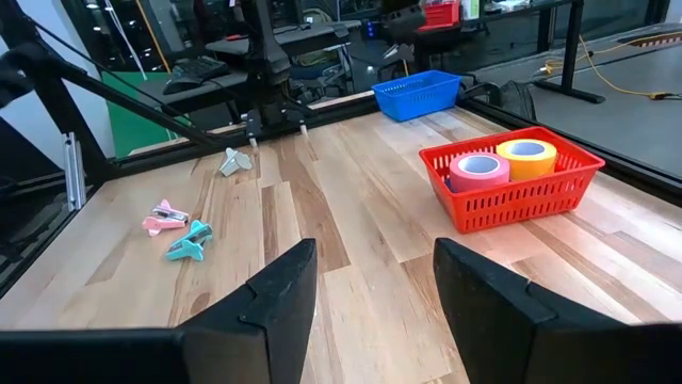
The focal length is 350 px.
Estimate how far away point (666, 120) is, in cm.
228.4
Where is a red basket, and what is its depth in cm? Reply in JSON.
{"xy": [548, 195], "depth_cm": 34.1}
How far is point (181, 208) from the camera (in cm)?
52.9
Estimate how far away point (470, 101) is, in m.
0.672
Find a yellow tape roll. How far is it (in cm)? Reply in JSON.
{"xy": [529, 154], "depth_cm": 37.7}
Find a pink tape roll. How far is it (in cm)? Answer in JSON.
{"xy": [480, 170], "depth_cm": 37.0}
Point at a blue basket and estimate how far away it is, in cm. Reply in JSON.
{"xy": [418, 95], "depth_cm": 65.9}
